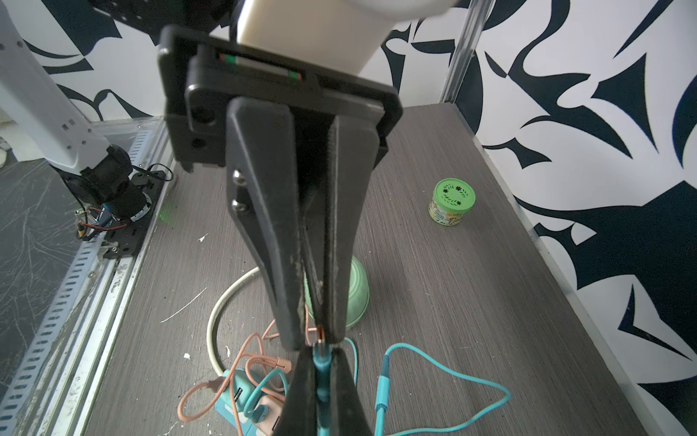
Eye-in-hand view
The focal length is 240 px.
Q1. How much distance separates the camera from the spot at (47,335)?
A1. approx. 37.9 centimetres

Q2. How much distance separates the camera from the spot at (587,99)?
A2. approx. 36.2 centimetres

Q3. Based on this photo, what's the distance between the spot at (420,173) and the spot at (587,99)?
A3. approx. 26.5 centimetres

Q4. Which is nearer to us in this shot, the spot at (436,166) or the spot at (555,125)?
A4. the spot at (555,125)

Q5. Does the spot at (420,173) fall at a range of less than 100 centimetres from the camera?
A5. yes

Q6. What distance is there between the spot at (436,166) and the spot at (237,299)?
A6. approx. 47.2 centimetres

